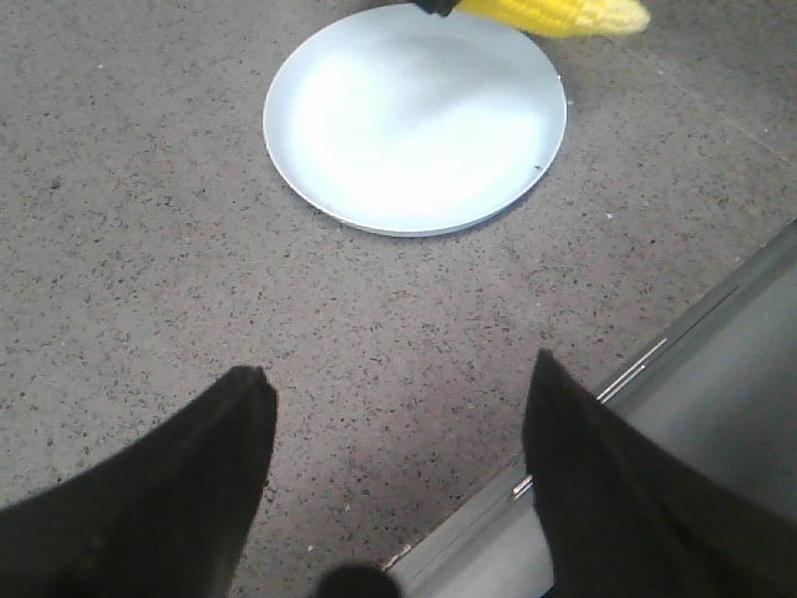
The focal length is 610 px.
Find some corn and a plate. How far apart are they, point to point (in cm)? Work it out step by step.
Corn: pixel (549, 25), depth ≈ 31.9 cm
Plate: pixel (414, 121), depth ≈ 38.7 cm
Difference across the image ≈ 7.6 cm
Depth difference = 38.7 − 31.9 = 6.8 cm
Straight-line distance = √(difference across the image² + depth difference²) = √(7.6² + 6.8²) = 10.2 cm
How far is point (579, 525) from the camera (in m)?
0.095
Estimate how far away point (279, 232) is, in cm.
35.5
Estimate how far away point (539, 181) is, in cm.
36.3
